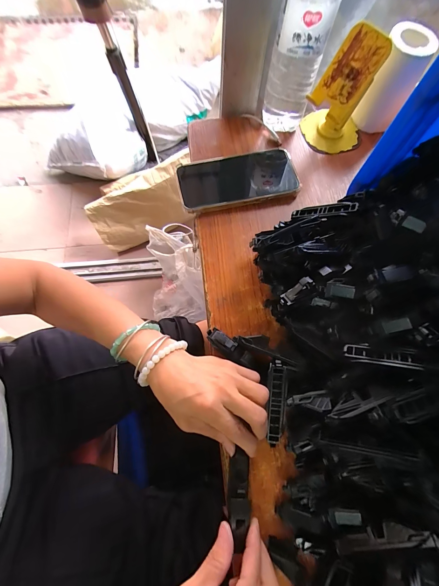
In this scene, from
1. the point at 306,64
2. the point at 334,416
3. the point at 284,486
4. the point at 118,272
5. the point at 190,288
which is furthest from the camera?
the point at 118,272

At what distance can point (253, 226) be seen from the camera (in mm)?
367

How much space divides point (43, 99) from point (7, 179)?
0.488m

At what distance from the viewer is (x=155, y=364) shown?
27.2 cm

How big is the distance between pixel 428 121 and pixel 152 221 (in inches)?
31.47

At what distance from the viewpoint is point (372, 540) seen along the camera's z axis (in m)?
0.214

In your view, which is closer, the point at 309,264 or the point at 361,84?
the point at 309,264

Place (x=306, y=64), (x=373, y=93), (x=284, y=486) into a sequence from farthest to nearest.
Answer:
(x=373, y=93), (x=306, y=64), (x=284, y=486)

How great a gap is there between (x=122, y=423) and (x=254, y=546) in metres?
0.303

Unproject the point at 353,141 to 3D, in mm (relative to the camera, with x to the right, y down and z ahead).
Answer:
(222, -250, 436)

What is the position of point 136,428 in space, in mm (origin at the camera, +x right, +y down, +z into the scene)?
(-142, 233, 455)

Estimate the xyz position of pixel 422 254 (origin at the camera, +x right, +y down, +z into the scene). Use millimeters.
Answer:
(184, -35, 241)

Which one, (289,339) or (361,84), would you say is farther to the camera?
(361,84)

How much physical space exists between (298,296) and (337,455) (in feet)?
0.474

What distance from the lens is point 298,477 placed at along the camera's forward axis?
0.258 meters

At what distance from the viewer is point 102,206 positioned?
87.4cm

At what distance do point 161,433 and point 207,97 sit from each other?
3.802 ft

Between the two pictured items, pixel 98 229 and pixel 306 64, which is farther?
pixel 98 229

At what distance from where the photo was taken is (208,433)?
0.257 m

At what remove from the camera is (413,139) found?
0.273 m

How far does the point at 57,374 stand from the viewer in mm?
377

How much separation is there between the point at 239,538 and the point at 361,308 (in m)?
0.233

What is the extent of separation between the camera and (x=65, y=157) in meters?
1.019
